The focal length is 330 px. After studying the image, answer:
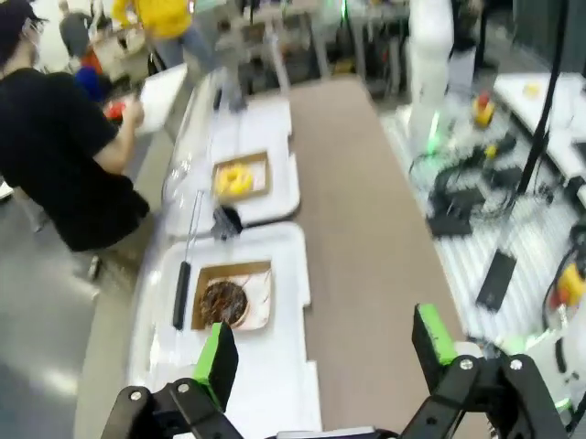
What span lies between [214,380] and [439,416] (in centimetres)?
7.2

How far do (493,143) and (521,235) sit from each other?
313mm

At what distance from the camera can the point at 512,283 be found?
0.634 m

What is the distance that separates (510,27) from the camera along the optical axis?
2878 millimetres

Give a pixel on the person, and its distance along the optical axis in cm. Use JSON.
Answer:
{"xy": [55, 155], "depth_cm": 63.9}

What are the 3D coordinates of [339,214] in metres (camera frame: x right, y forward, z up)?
(0.098, 0.675, 0.019)

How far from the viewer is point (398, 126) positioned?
1.052 m

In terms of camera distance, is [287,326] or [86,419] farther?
[86,419]

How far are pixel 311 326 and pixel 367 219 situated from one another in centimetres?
24.3

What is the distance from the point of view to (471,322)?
24.08 inches

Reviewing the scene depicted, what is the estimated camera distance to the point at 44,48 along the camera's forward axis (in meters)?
3.128

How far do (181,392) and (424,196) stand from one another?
2.818 ft

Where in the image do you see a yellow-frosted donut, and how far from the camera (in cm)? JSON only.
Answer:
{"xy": [233, 179], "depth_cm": 77.3}

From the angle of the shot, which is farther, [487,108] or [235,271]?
[487,108]

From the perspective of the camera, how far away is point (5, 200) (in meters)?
3.030

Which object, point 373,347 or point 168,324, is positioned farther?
point 373,347

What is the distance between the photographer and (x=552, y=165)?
2.621 ft

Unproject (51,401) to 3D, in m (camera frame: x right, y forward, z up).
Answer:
(-1.406, 1.371, -1.046)

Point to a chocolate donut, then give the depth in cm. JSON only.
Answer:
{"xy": [224, 303], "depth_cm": 56.2}

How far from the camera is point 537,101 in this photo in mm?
878
